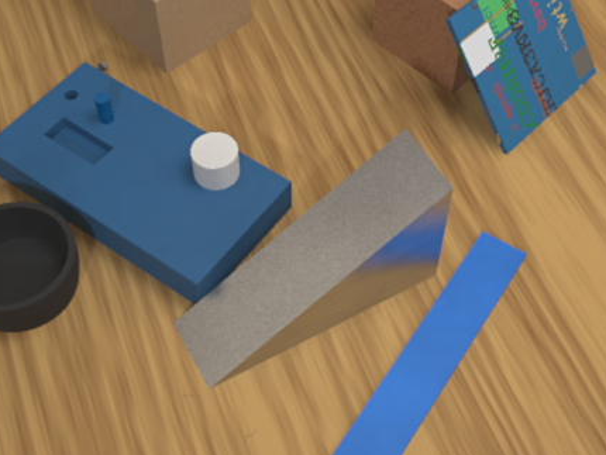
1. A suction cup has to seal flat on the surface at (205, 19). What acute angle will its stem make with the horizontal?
approximately 0°
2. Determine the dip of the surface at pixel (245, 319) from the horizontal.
approximately 30°
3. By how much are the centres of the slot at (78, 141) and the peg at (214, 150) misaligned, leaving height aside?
approximately 0.077 m
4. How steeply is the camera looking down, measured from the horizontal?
approximately 56°
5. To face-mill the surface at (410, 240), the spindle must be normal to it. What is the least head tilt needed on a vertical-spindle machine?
approximately 90°
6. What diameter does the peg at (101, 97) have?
approximately 0.008 m
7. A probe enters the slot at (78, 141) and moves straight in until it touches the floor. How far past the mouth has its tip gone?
approximately 0.008 m
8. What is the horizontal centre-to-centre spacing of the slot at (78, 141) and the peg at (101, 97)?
approximately 0.020 m
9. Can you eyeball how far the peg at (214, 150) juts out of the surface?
approximately 0.018 m
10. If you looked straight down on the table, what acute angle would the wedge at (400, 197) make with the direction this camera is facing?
approximately 61°
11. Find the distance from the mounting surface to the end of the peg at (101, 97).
approximately 0.017 m
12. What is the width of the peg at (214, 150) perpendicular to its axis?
approximately 0.024 m
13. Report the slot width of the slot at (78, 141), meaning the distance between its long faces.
approximately 0.015 m
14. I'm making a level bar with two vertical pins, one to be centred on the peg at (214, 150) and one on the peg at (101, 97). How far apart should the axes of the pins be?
approximately 0.071 m
